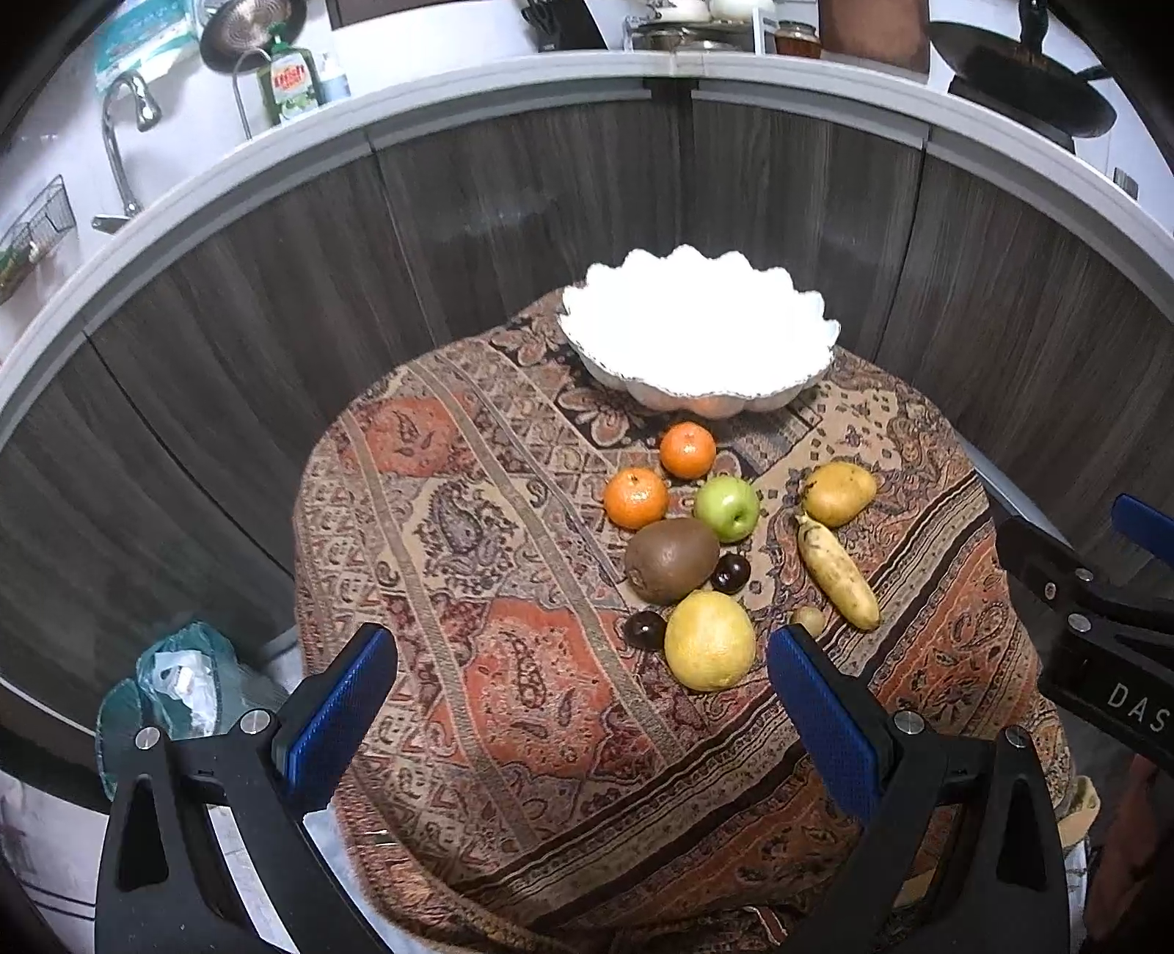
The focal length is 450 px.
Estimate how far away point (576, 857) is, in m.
0.200
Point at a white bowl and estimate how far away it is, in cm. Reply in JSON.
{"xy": [715, 339], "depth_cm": 47.4}
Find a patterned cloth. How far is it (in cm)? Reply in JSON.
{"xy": [536, 789], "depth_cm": 22.9}
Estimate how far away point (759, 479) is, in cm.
35.9
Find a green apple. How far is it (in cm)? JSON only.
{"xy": [727, 501], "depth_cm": 30.1}
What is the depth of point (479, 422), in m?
0.432
